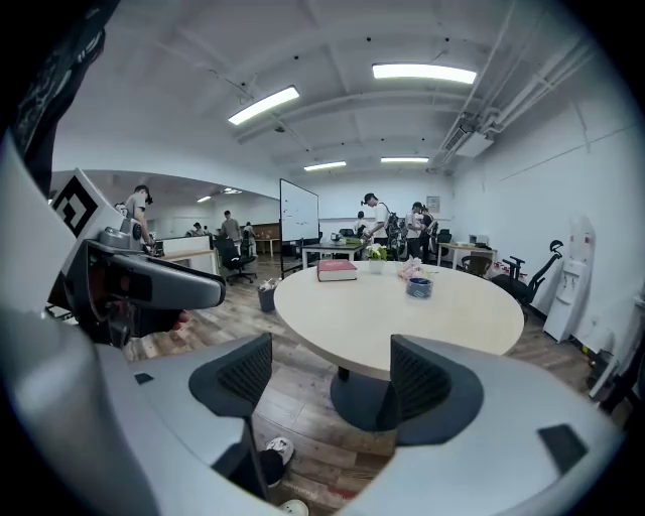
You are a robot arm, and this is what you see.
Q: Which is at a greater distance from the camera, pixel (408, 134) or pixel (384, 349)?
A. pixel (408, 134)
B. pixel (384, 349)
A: A
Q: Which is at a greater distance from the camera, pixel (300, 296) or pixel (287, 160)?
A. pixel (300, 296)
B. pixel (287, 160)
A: B
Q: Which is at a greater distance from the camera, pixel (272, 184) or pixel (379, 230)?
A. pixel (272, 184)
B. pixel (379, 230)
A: A
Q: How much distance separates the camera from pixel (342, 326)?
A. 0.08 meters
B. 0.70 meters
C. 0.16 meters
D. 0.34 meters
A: D
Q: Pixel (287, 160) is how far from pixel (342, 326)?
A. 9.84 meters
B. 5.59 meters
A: B
